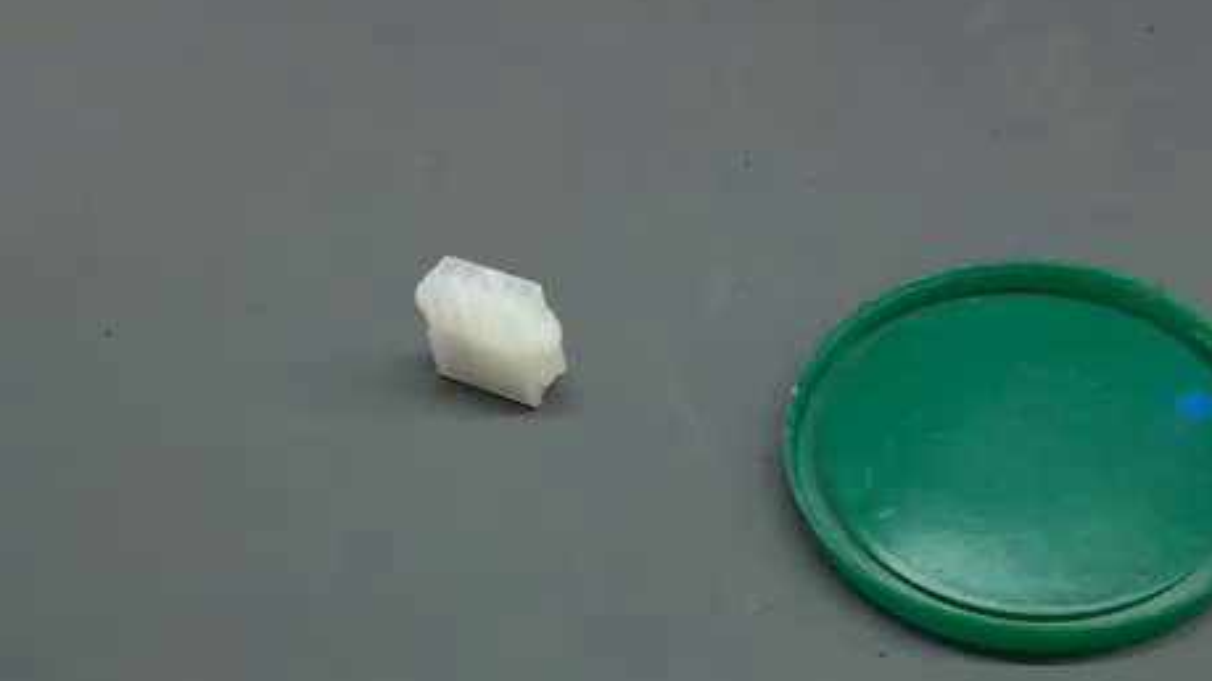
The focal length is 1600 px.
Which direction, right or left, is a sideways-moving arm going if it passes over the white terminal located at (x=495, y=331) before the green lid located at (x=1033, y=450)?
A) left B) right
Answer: B)
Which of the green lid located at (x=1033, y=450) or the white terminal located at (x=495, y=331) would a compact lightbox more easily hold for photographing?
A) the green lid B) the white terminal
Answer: B)
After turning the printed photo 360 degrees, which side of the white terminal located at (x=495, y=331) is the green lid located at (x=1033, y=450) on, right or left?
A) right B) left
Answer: A)
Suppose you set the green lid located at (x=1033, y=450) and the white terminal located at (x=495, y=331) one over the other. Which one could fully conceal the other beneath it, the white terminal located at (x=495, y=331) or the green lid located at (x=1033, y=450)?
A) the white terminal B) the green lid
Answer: B)
